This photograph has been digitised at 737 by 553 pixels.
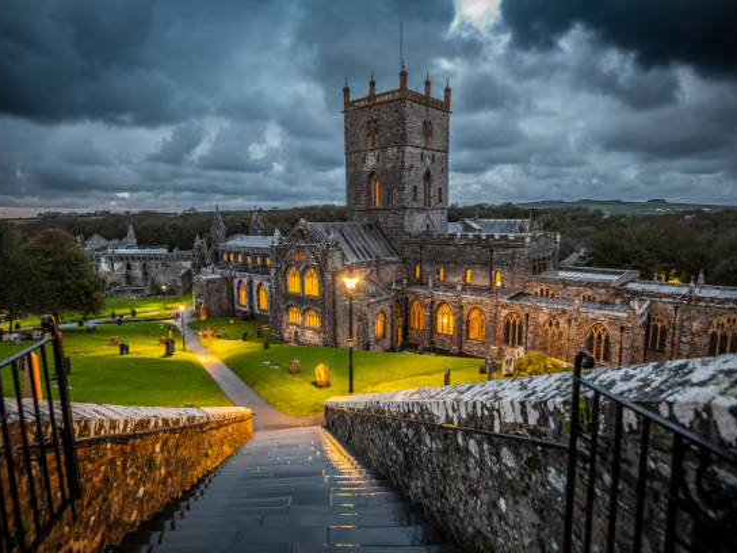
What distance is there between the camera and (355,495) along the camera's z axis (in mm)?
6040

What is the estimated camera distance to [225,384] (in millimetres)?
25203

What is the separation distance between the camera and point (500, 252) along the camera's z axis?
1346 inches

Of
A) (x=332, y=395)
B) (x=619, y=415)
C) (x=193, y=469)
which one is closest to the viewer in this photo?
(x=619, y=415)

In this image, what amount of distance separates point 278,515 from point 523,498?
119 inches

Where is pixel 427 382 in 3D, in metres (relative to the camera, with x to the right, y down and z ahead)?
(3.03, 5.49, 21.85)

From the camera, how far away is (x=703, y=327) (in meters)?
25.9

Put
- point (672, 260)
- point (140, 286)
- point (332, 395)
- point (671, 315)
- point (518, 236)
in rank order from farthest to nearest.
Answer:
point (140, 286)
point (672, 260)
point (518, 236)
point (671, 315)
point (332, 395)

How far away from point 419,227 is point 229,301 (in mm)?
26661

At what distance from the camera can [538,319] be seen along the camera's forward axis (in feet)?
96.6

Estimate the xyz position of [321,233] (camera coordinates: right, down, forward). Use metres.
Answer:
(-3.93, -3.57, 35.10)

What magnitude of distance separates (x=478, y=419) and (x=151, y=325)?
47988mm

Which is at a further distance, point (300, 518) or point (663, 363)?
point (300, 518)

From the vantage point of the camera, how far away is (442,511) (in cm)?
490

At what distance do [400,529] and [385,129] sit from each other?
37.5 meters

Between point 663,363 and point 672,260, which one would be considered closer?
point 663,363

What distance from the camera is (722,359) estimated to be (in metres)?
2.22

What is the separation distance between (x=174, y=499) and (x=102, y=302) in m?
41.4

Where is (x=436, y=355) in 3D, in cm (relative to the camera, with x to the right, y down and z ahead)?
(512, 595, 3180)

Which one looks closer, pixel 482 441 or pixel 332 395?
pixel 482 441

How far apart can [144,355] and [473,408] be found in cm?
3323

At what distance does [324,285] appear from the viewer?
34.2 metres

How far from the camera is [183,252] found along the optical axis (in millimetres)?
77613
